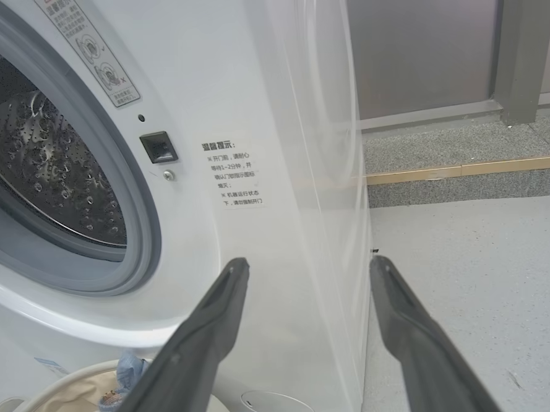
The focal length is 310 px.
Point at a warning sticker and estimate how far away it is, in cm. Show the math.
Pixel: (235, 174)
Endpoints: (225, 140), (243, 208)
Size in pixels = √((243 - 225)² + (208 - 140)²) = 70 px
Actual size ≈ 5.0 cm
Depth = focal length × actual size / size in pixels = 310 × 5.0 / 70 = 22.1 cm
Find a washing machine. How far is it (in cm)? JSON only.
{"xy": [139, 153], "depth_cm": 23.4}
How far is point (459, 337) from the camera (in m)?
0.555
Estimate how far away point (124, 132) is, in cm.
22.5
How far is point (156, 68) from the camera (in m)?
0.174
